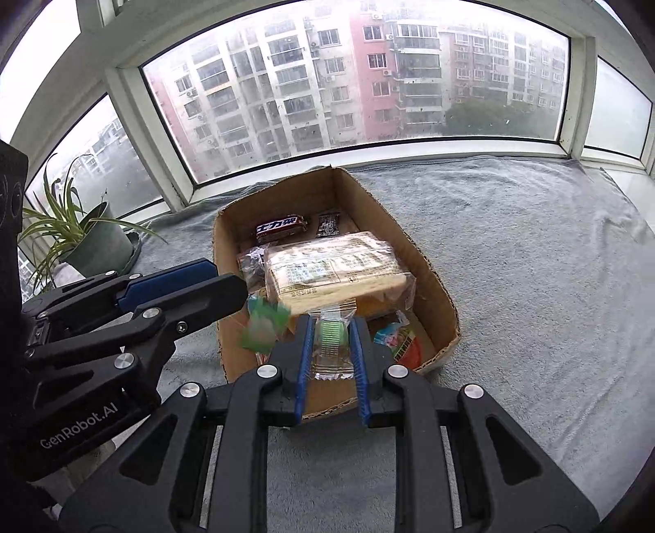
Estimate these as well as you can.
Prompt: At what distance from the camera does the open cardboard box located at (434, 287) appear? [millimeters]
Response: That's 181 millimeters.

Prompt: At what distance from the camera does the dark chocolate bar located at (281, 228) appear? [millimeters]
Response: That's 301 millimeters.

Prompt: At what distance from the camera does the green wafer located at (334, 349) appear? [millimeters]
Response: That's 117 millimeters.

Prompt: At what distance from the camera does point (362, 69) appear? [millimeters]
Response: That's 311 millimeters.

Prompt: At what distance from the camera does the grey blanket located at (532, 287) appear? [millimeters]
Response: That's 209 millimeters.

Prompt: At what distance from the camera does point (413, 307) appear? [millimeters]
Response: That's 221 millimeters.

